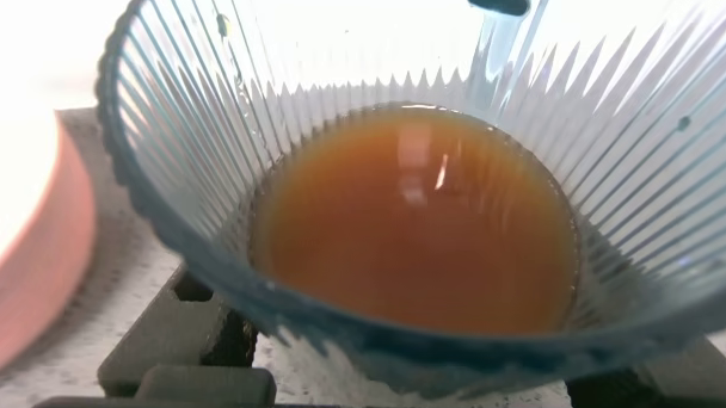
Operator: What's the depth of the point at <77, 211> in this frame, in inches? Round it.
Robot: 6 inches
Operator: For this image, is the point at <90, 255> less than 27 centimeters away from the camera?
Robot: Yes
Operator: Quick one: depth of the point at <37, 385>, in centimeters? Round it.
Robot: 16 centimeters
